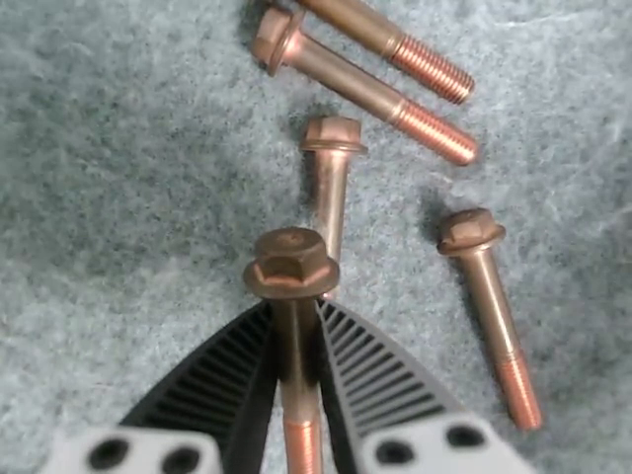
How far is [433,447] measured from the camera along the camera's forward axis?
0.07 m

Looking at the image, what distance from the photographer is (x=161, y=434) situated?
0.07 metres

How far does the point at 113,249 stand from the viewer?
0.14 m

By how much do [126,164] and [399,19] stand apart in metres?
0.10

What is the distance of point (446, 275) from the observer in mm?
146

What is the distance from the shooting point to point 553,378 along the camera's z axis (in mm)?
150

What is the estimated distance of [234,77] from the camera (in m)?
0.14

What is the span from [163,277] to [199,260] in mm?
12

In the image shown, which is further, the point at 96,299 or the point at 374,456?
the point at 96,299

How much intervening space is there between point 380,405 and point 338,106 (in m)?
0.09

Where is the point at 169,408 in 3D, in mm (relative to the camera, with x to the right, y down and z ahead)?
(-29, 34, 88)

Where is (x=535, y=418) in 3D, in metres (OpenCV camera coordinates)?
(0.071, 0.058, 0.144)

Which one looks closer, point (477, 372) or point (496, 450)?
point (496, 450)

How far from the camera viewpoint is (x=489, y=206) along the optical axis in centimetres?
14.6

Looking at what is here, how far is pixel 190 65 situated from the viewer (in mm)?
136

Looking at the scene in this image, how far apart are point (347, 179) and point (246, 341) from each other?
5.6 centimetres

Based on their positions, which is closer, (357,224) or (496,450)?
(496,450)

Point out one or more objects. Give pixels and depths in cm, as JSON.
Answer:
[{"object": "bolt", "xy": [291, 265], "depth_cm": 10.2}]
